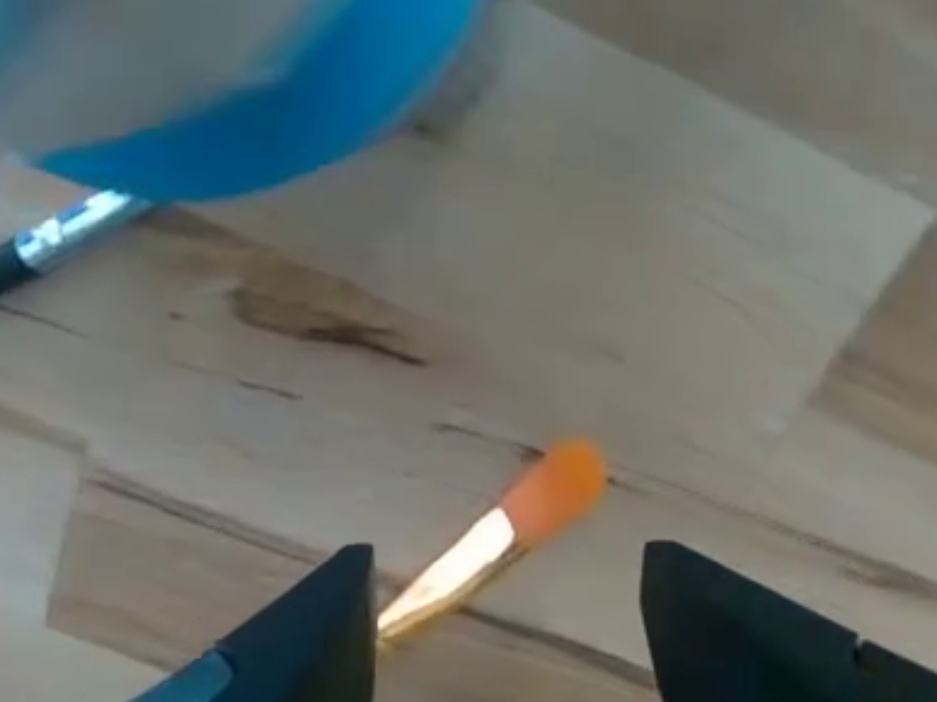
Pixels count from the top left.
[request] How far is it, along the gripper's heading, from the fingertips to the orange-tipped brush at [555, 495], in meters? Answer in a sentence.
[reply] Only counting the approach direction, the orange-tipped brush at [555, 495] is forward of the fingertip plane by 0.021 m.
